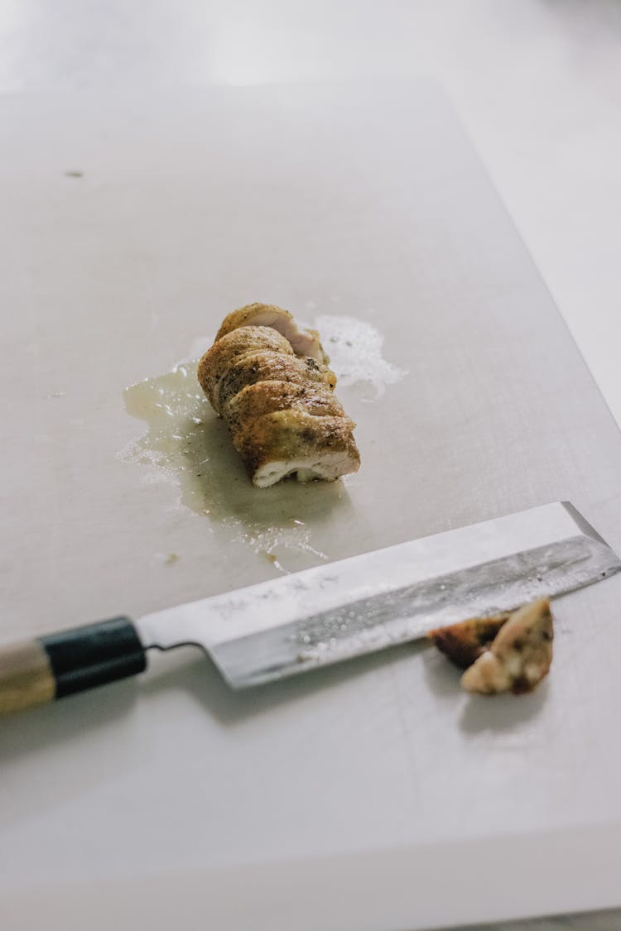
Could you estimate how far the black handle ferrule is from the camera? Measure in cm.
57.3
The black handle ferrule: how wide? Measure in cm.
2.4
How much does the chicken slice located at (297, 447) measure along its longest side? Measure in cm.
5.3
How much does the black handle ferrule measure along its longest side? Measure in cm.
3.5
